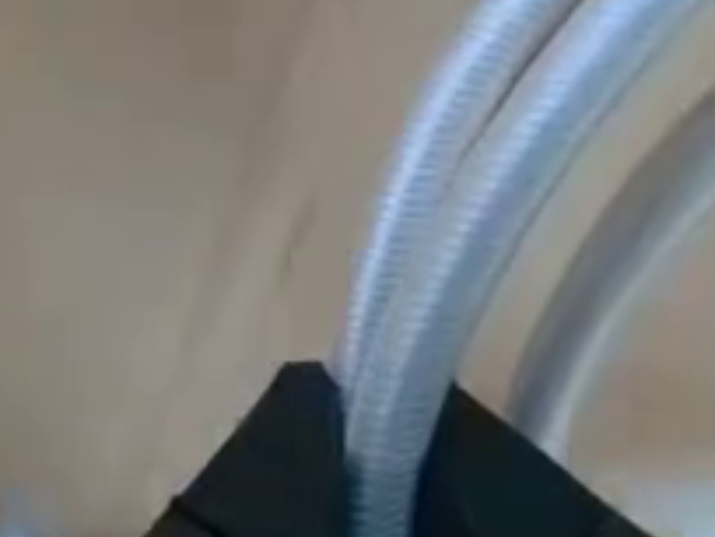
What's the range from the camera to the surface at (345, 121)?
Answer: 0.133 metres
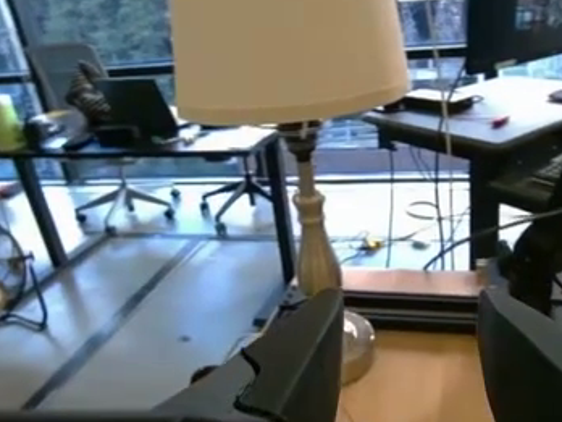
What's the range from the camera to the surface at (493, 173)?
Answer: 1.072 metres
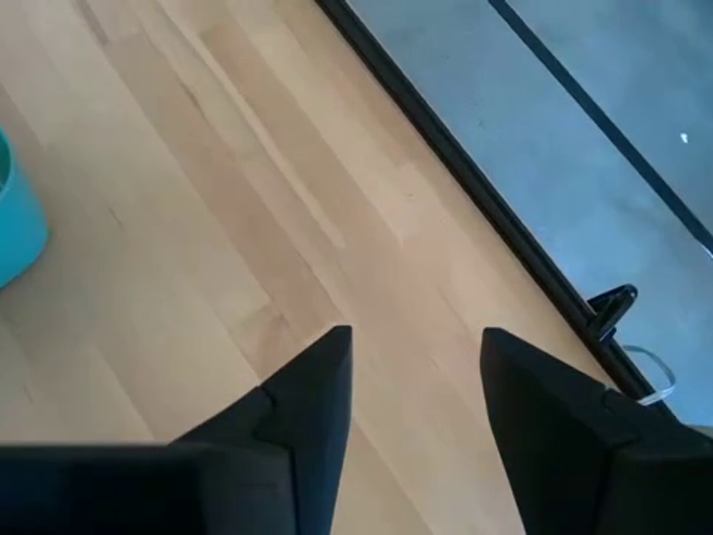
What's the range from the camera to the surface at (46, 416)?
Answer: 0.389 metres
